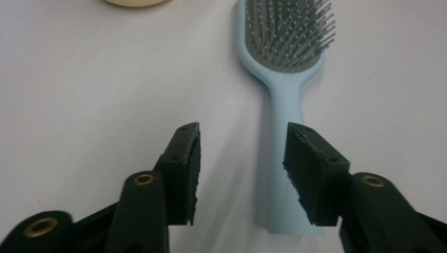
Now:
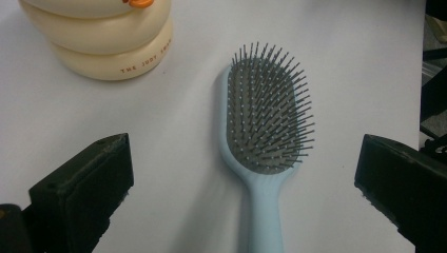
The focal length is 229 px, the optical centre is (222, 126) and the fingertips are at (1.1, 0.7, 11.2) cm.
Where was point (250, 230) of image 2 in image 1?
[271, 125]
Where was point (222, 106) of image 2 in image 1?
[241, 18]
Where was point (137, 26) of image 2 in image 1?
out of view
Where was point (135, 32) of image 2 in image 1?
out of view
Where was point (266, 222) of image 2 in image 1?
[287, 115]
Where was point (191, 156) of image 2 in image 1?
[211, 68]
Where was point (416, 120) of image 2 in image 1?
out of view
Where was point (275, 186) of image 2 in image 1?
[296, 83]
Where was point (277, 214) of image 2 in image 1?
[299, 109]
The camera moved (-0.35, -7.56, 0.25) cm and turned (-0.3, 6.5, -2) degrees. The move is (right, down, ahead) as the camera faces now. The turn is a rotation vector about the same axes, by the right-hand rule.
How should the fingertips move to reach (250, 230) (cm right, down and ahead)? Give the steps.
Match in image 1: (271, 125)
Lens distortion: small
Without the rotation = (271, 125) rotated by (0.3, -6.5, 2) degrees = (244, 125)
Shift in y = 125 − 230 = -105 px
Pixels from centre = 125 − 126 = -1 px
Depth = (focal length × move down − pixels from centre × move ahead) / shift = (229 × (-7.56) − (-1) × 0.25) / (-105) = (-1731.24 − (-0.25)) / (-105) = -1730.99 / (-105) = 16.5 cm
Right of the camera = (x − centre x) × depth / focal length = (250 − 222) × 16.5 / 229 = 2.0 cm
Down from the camera = (y − centre y) × depth / focal length = (230 − 126) × 16.5 / 229 = 7.5 cm
Offset = (right, down, depth) − fingertips = (2.0, 7.5, 16.5) − (1.1, 0.7, 11.2) = (0.9, 6.8, 5.3) cm
Between the fingers? no
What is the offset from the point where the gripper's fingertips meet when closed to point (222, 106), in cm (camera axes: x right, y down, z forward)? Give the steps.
Match in image 1: (241, 18)
Lens distortion: small
Without the rotation = (241, 18) rotated by (0.3, -6.5, 2) degrees = (219, 17)
Shift in y = 17 − 106 = -89 px
Pixels from centre = 17 − 126 = -109 px
Depth = (focal length × move down − pixels from centre × move ahead) / shift = (229 × (-7.56) − (-109) × 0.25) / (-89) = (-1731.24 − (-27.25)) / (-89) = -1703.99 / (-89) = 19.1 cm
Right of the camera = (x − centre x) × depth / focal length = (222 − 222) × 19.1 / 229 = 0.0 cm
Down from the camera = (y − centre y) × depth / focal length = (106 − 126) × 19.1 / 229 = -1.7 cm
Offset = (right, down, depth) − fingertips = (0.0, -1.7, 19.1) − (1.1, 0.7, 11.2) = (-1.1, -2.4, 7.9) cm
Between the fingers? no
